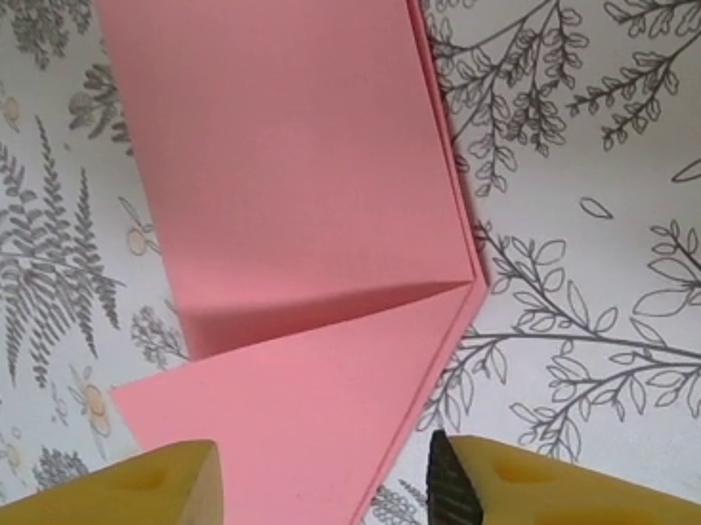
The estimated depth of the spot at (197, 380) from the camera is 20 centimeters.
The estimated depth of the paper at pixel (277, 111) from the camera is 16 centimeters.
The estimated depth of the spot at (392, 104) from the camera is 14 centimeters.
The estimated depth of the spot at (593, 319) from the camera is 13 centimeters.
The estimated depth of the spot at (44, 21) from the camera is 21 centimeters.
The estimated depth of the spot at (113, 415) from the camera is 24 centimeters.
